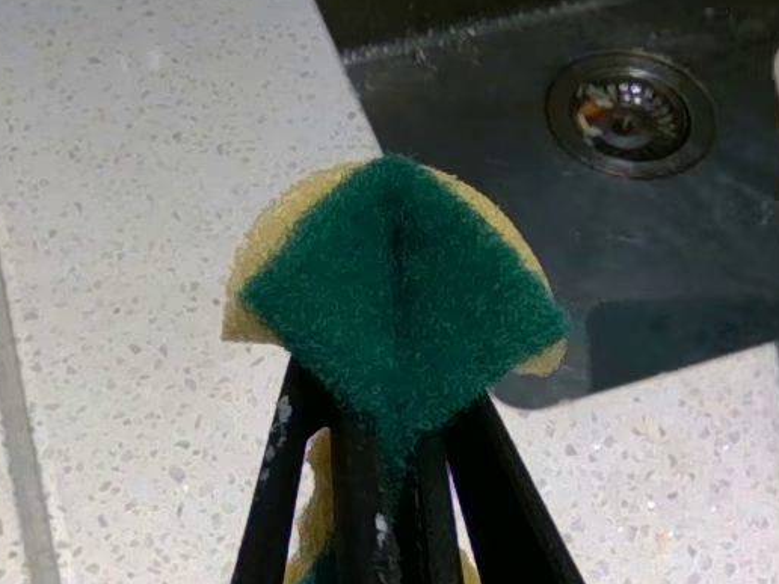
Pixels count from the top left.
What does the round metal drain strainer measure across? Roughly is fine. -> Around 118 mm
